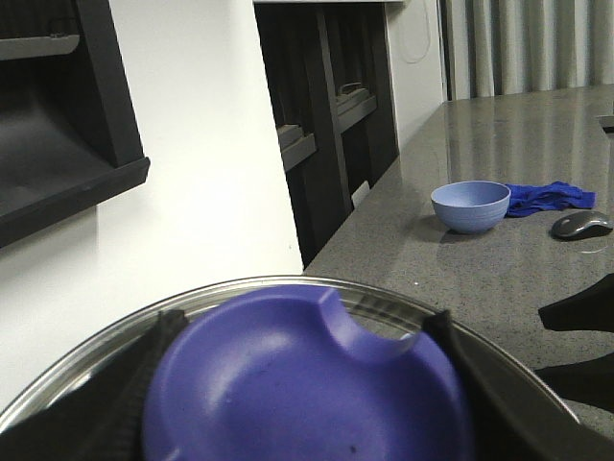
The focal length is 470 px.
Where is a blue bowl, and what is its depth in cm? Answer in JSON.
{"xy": [273, 376], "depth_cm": 9.2}
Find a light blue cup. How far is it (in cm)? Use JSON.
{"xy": [483, 208], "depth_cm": 86.9}
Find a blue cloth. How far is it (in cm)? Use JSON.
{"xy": [557, 196], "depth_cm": 97.4}
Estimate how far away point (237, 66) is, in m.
0.674
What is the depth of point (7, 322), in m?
0.381
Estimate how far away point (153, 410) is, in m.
0.081
